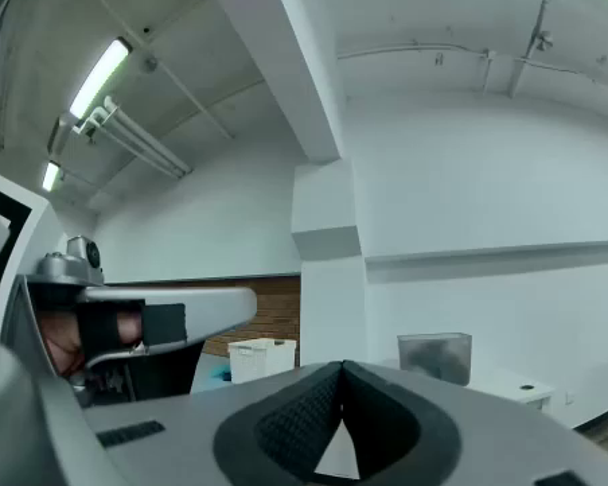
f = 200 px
Where in the image do you see any basket, and how far from the camera (in mm)? If something is missing from the image, reply 'none'. -> (261, 358), 859 mm
